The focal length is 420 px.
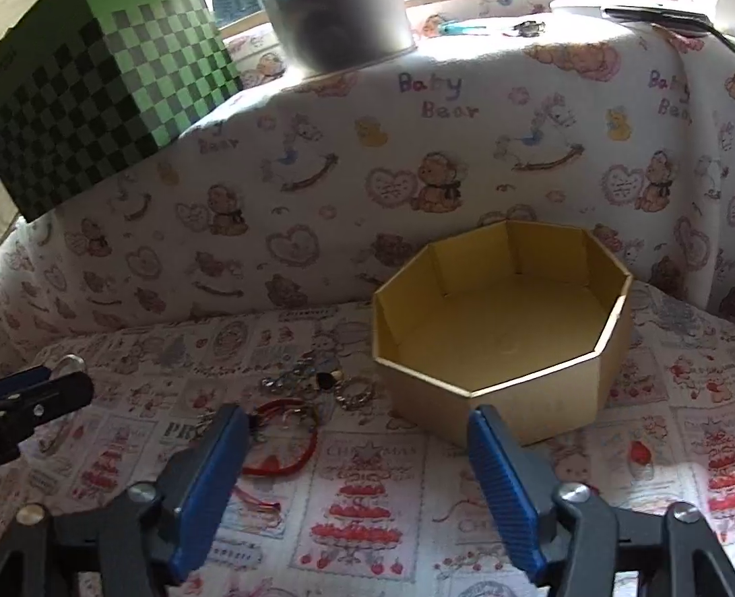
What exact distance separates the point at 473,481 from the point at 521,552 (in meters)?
0.091

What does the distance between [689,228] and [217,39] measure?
1.158 feet

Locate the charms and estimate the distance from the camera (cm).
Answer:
(321, 382), 22.6 cm

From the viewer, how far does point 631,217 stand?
19.9 centimetres

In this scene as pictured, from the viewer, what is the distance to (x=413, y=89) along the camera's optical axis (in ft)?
0.591

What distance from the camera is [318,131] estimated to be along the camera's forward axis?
0.208 meters

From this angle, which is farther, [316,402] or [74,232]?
[74,232]

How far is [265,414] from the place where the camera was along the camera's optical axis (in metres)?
0.219

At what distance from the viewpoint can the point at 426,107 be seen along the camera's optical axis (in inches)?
7.31

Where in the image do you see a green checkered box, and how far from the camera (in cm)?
(106, 79), 17.0 cm

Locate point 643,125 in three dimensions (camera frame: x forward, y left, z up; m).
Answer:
(0.167, -0.145, 0.091)

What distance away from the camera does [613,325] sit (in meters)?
0.137

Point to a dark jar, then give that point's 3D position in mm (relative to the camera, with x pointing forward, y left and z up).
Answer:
(335, 11), at (177, 16, 150)

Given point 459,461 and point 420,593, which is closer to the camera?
point 420,593

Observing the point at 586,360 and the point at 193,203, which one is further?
the point at 193,203

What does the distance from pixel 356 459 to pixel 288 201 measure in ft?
0.495

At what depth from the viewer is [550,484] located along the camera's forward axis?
7.6 cm

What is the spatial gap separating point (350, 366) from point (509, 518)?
6.44 inches

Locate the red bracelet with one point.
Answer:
[288,459]

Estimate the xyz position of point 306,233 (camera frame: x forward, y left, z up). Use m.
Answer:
(0.248, 0.037, 0.040)

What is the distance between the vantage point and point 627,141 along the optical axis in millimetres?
173
